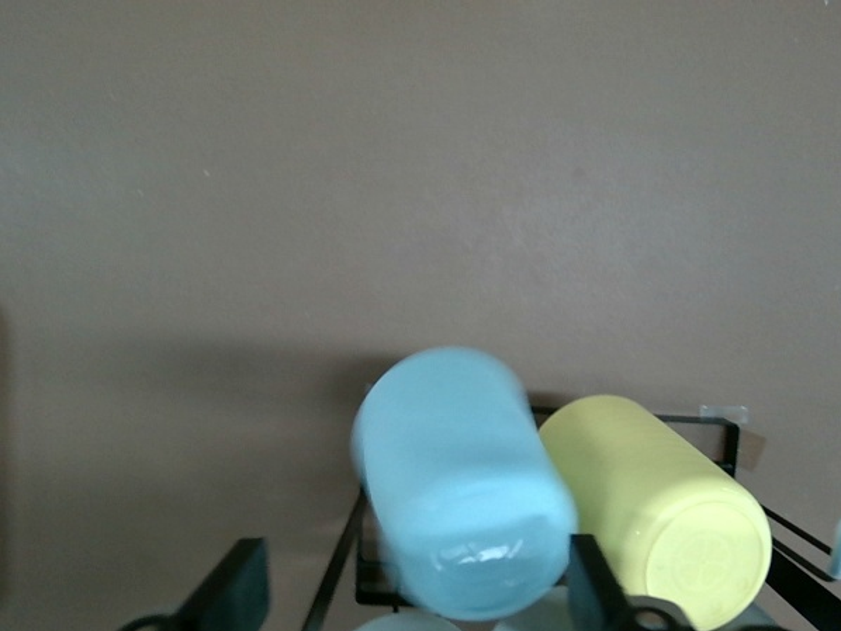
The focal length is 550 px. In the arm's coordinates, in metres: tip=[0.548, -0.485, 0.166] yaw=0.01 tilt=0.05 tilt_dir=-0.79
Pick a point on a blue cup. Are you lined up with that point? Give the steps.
Blue cup: at (457, 485)
Going straight down, the gripper lands at: (420, 549)
Gap right in the image ≈ 0.011 m
Gap up in the image ≈ 0.020 m
Image right, in the arm's axes = (cos(yaw), sin(yaw)) = (cos(0.01), sin(0.01)) = (1.000, 0.010)
Image up, in the arm's axes = (-sin(yaw), cos(yaw)) = (-0.010, 1.000)
Move = gap right · image right + gap up · image up = 0.011 · (1.000, 0.010) + 0.020 · (-0.010, 1.000) = (0.011, 0.020) m
Target = tip + move = (0.548, -0.485) + (0.011, 0.020) = (0.559, -0.465) m
Distance to move = √(0.011² + 0.020²) = 0.023 m
Lined up (within 0.02 m)? 0.023 ≥ 0.02, so no
